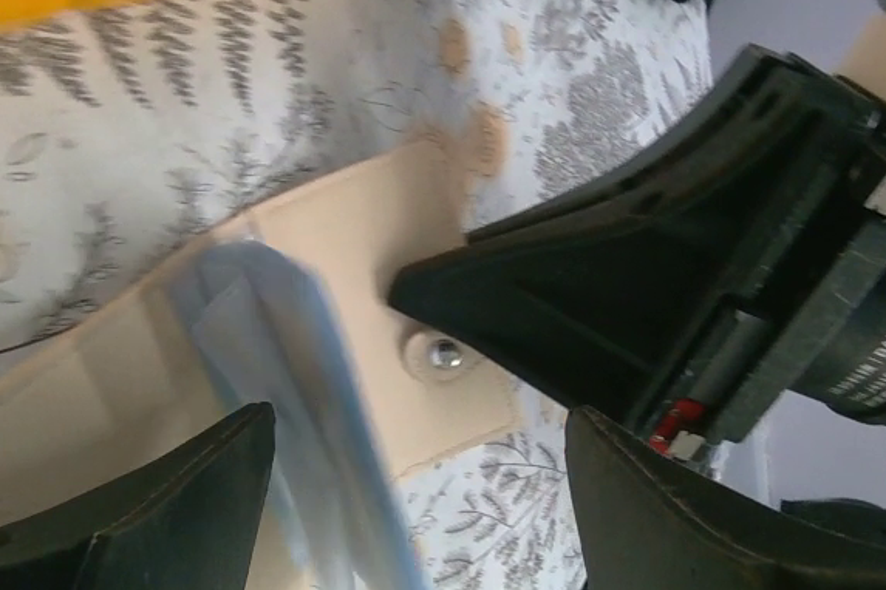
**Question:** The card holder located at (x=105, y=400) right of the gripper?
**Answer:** no

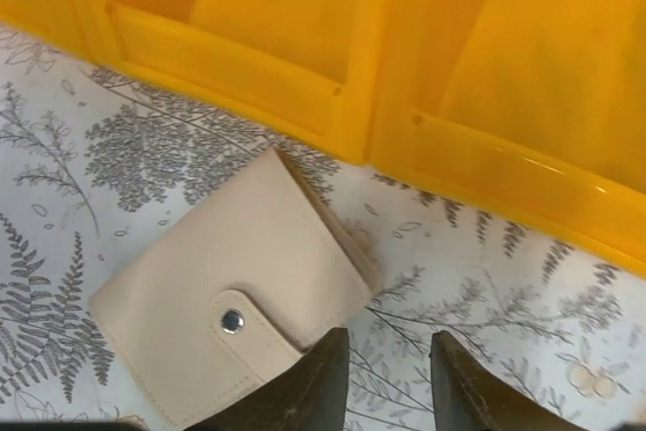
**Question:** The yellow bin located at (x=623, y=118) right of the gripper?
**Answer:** yes

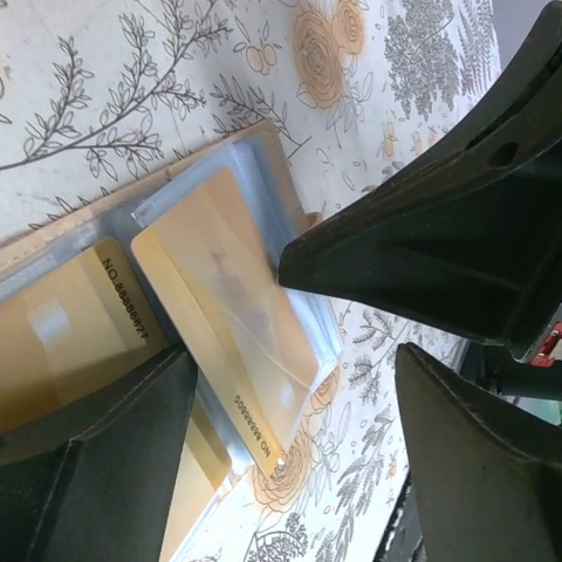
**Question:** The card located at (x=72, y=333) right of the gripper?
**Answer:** no

